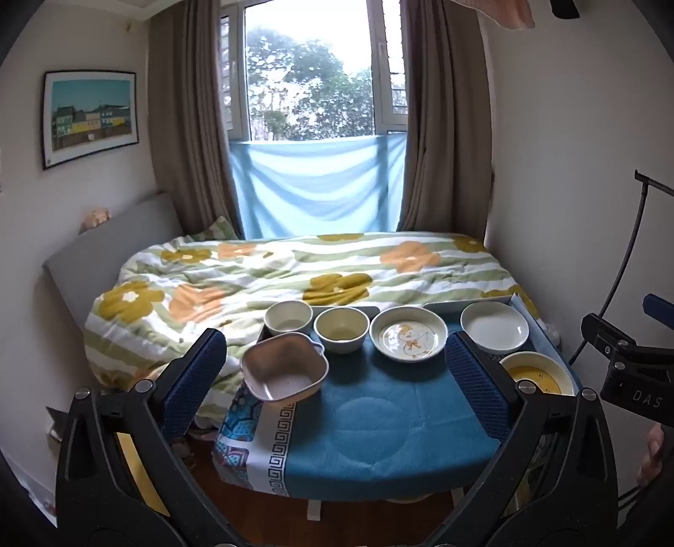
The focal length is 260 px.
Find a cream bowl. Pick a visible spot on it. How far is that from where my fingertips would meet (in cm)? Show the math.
Where the fingertips would meet: at (337, 326), depth ≈ 13.1 cm
Cream bowl: at (340, 328), depth ≈ 57.8 cm
Forward = object depth − fingertip depth = 57.8 − 13.1 = 44.7 cm
Right of the fingertips ≈ 0.6 cm
Down from the fingertips ≈ 12.6 cm
Straight-line distance = √(forward² + right² + down²) = √(44.7² + 0.6² + 12.6²) = 46.4 cm
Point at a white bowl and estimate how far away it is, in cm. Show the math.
Location: (289, 317)
Edge pixels: (264, 321), (313, 312)
Apparent size = √((313 − 264)² + (321 − 312)²) = 50 px
Real size ≈ 11.8 cm
Distance = focal length × real size / apparent size = 260 × 11.8 / 50 = 61.4 cm
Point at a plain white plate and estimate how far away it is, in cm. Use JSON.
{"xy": [494, 326], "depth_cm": 53.6}
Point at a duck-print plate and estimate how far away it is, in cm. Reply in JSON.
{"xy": [408, 333], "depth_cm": 57.3}
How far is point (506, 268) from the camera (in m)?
1.236
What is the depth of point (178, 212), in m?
1.589
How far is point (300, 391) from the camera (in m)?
0.373
